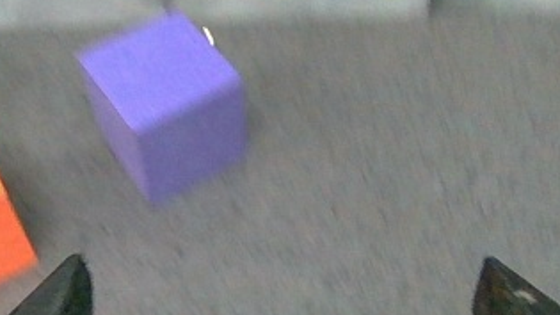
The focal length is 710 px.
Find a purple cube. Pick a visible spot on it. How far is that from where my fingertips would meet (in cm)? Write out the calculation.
Where the fingertips would meet: pixel (269, 304), depth ≈ 10.2 cm
Purple cube: pixel (166, 95), depth ≈ 33.6 cm
Ahead = object depth − fingertip depth = 33.6 − 10.2 = 23.4 cm
Right of the fingertips ≈ -2.8 cm
Down from the fingertips ≈ -4.9 cm
Total distance = √(ahead² + right² + down²) = √(23.4² + (-2.8)² + (-4.9)²) = 24.1 cm
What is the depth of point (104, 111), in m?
0.362
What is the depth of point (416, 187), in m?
0.377
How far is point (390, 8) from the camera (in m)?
0.450
